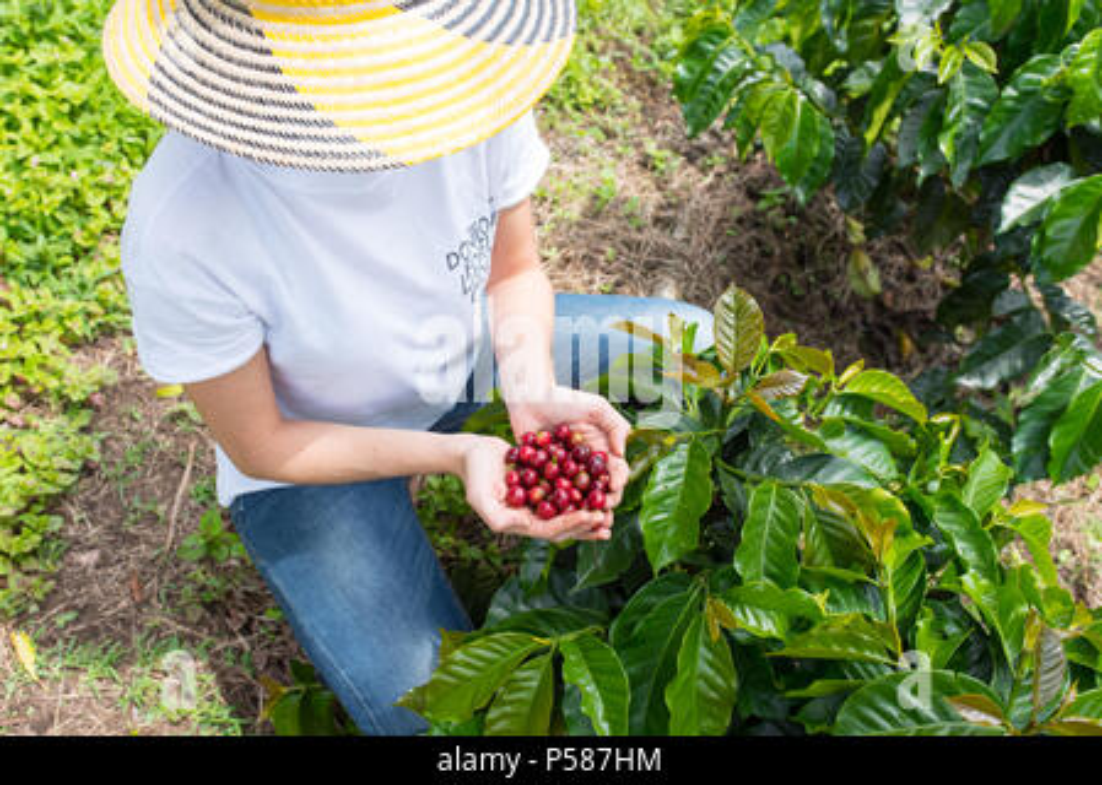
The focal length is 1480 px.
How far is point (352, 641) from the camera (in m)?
1.874
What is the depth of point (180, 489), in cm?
229.8
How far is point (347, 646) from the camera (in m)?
1.872
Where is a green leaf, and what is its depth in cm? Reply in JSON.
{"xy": [914, 707], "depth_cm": 143.7}
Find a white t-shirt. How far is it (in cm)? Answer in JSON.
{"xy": [320, 275], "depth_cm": 163.7}
